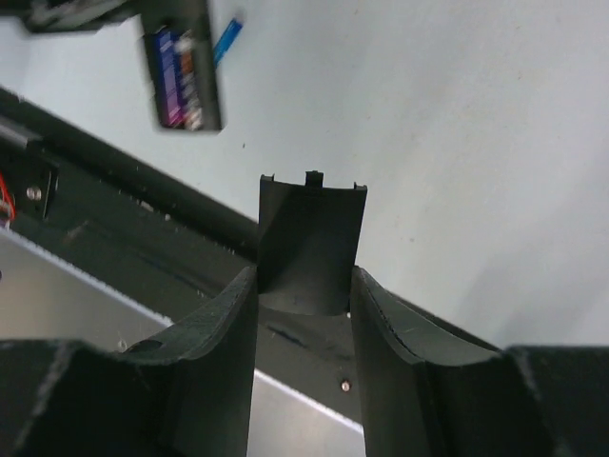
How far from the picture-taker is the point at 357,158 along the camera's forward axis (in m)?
0.326

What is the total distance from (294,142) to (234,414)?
273mm

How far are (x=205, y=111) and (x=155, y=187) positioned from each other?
214 mm

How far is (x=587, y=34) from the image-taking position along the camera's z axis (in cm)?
26.2

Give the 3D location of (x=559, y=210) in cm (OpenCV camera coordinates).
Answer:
(20.7, -1.7, 30.3)

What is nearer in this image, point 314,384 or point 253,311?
point 253,311

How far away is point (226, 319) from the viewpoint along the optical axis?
0.091 meters

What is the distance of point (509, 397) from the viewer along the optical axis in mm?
36

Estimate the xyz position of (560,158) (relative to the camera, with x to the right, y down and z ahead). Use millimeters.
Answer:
(199, -57, 291)

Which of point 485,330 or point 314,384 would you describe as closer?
point 485,330

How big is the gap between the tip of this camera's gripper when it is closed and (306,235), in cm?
1.9

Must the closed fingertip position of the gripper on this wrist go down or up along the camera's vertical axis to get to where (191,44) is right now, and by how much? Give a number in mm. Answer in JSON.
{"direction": "up", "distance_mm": 107}

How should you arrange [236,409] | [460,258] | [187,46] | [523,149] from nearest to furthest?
[236,409], [187,46], [523,149], [460,258]

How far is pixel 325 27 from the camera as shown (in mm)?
297

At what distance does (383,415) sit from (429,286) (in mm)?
289

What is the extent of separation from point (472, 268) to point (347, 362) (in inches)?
6.25

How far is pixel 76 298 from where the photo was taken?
0.450m

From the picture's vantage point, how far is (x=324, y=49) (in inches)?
11.93

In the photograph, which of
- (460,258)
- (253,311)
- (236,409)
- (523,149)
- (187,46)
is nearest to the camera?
(236,409)

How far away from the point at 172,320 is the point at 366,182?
0.886 ft

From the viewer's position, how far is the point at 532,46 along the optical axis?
271mm

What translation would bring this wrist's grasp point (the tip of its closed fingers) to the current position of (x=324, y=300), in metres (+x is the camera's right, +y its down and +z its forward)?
(0.008, 0.011, 0.000)

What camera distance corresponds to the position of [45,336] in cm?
48.7

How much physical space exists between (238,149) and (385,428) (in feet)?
0.999

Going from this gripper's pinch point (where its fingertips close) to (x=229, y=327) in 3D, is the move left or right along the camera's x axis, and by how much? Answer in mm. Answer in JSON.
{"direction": "left", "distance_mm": 17}

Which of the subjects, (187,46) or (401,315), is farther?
(187,46)

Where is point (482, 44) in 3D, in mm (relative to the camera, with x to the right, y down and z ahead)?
(131, -141, 277)
